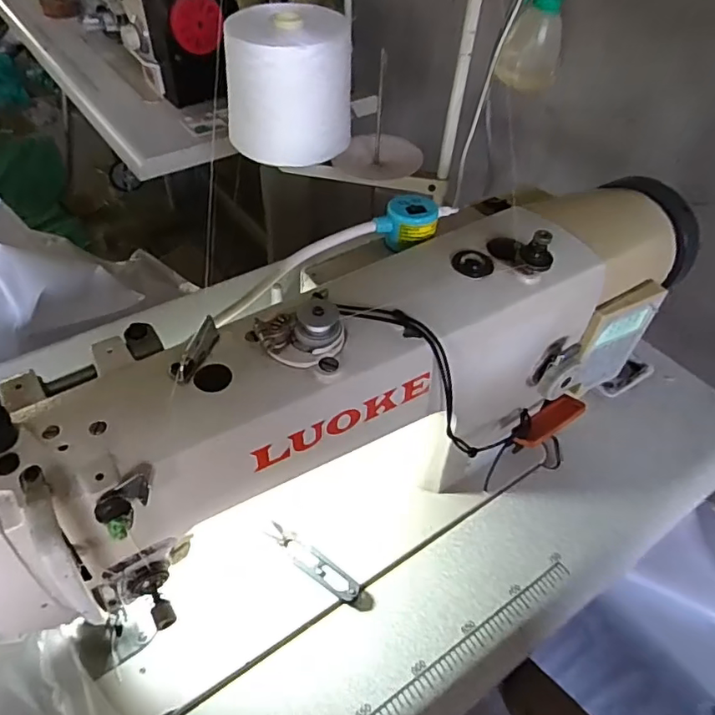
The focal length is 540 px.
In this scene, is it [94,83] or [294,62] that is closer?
[294,62]

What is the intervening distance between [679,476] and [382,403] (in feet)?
1.191

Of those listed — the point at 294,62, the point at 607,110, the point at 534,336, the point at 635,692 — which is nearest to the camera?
the point at 534,336

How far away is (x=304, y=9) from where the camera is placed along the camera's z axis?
682 mm

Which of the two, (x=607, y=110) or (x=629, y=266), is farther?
(x=607, y=110)

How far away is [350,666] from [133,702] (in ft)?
0.511

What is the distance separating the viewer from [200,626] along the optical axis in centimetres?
42.3

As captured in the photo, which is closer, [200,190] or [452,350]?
[452,350]

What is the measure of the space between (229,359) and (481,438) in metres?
0.264

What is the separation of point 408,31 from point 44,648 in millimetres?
1157

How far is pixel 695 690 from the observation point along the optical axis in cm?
63.2

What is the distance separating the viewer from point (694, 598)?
26.11 inches

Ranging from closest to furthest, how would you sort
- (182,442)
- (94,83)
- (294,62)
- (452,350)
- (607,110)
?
1. (182,442)
2. (452,350)
3. (294,62)
4. (607,110)
5. (94,83)

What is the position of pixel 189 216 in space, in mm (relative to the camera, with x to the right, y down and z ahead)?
(-687, -573, 2159)

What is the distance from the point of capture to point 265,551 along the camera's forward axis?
0.464m

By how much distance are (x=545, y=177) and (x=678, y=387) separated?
0.511 meters

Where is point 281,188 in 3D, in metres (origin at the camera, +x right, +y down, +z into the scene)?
(-0.190, -0.421, 1.330)

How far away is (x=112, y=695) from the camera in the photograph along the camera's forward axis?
1.240 ft

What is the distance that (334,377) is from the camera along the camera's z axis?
0.315 meters

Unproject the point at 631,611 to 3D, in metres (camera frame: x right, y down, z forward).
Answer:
(0.325, 0.301, 0.670)

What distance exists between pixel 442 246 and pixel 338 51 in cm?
38.9

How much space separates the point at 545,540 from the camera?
49.6 centimetres

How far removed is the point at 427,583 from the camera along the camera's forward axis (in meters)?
0.457
